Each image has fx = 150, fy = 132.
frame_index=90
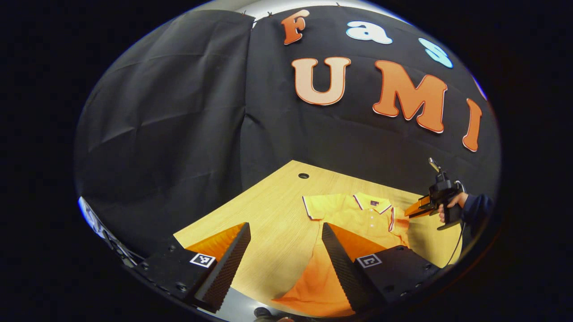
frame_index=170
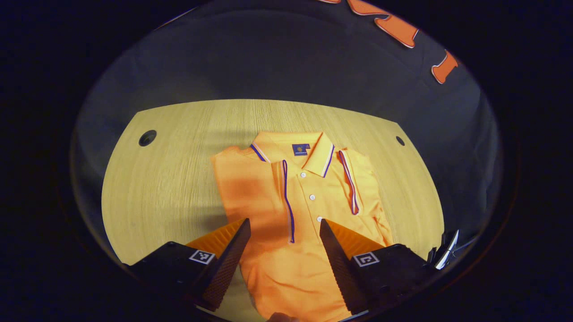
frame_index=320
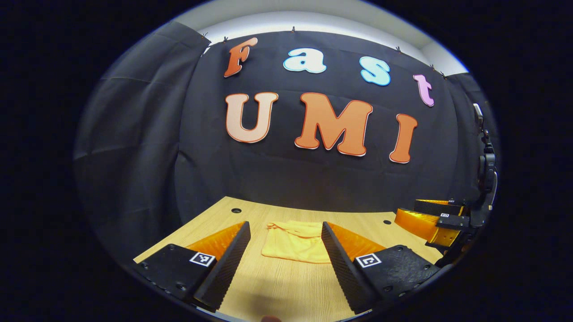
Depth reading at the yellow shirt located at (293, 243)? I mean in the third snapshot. Approx. 484 mm
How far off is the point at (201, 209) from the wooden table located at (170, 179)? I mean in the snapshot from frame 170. Approx. 94 mm
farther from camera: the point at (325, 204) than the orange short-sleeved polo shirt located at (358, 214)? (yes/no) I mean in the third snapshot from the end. Yes
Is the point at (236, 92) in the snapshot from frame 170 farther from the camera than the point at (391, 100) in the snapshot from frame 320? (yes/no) No
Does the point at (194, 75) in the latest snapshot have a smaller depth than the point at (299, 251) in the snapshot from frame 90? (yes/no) No
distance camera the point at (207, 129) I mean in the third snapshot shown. Approx. 770 mm
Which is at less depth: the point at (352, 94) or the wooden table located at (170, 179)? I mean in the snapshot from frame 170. The wooden table located at (170, 179)
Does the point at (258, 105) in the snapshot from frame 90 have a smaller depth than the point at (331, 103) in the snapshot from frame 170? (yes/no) No
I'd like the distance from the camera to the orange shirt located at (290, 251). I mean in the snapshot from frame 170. Approx. 176 mm
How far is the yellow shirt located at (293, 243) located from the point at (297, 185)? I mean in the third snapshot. Approx. 374 mm
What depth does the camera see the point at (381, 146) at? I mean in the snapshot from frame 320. Approx. 670 mm
